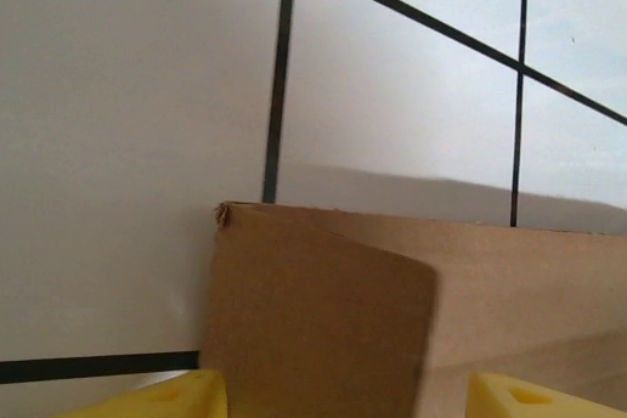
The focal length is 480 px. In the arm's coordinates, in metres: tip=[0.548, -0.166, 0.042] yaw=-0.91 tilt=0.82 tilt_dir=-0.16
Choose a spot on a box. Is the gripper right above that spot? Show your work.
Box: pixel (354, 323)
Spot straight below the gripper: (346, 395)
Offset right in the image ≈ -0.007 m
Offset up in the image ≈ 0.016 m
Image right, in the arm's axes = (cos(yaw), sin(yaw)) = (cos(-0.91), sin(-0.91)) = (0.614, -0.790)
Image up, in the arm's axes = (-sin(yaw), cos(yaw)) = (0.790, 0.614)
Move = offset right × image right + offset up × image up = -0.007 × (0.614, -0.790) + 0.016 × (0.790, 0.614) = (0.008, 0.015) m
Target = tip + move = (0.548, -0.166) + (0.008, 0.015) = (0.556, -0.151) m
Distance to move = √(0.008² + 0.015²) = 0.017 m
Lined up (within 0.02 m)? 0.017 < 0.02, so yes
